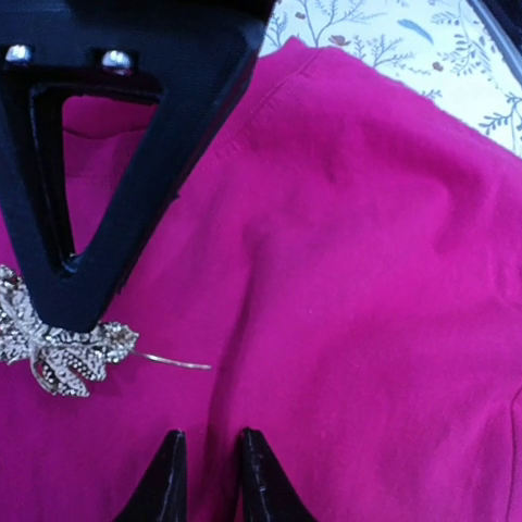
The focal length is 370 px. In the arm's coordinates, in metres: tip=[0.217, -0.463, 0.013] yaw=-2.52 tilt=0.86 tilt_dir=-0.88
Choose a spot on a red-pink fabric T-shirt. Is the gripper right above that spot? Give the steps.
Red-pink fabric T-shirt: pixel (355, 256)
Where the gripper would land: (216, 441)
Error right in the picture: about 0.047 m
Error up in the picture: about 0.056 m
Picture right, in the arm's axes = (cos(yaw), sin(yaw)) = (cos(-2.52), sin(-2.52)) = (-0.813, -0.582)
Picture up, in the arm's axes = (-sin(yaw), cos(yaw)) = (0.582, -0.813)
Move = error right * picture right + error up * picture up = 0.047 * (-0.813, -0.582) + 0.056 * (0.582, -0.813) = (-0.006, -0.073) m
Goal = tip + move = (0.217, -0.463) + (-0.006, -0.073) = (0.211, -0.536) m
Length of the move = sqrt((-0.006)^2 + (-0.073)^2) = 0.073 m
Lined up (within 0.02 m)? 0.073 >= 0.02, so no
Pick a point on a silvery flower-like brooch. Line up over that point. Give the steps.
Silvery flower-like brooch: pixel (65, 358)
Where the gripper would land: (216, 441)
Error right in the picture: about -0.038 m
Error up in the picture: about 0.021 m
Picture right, in the arm's axes = (cos(yaw), sin(yaw)) = (cos(-2.52), sin(-2.52)) = (-0.813, -0.582)
Picture up, in the arm's axes = (-sin(yaw), cos(yaw)) = (0.582, -0.813)
Move = error right * picture right + error up * picture up = -0.038 * (-0.813, -0.582) + 0.021 * (0.582, -0.813) = (0.043, 0.005) m
Goal = tip + move = (0.217, -0.463) + (0.043, 0.005) = (0.260, -0.458) m
Length of the move = sqrt(0.043^2 + 0.005^2) = 0.043 m
Lined up already (within 0.02 m)? 0.043 >= 0.02, so no
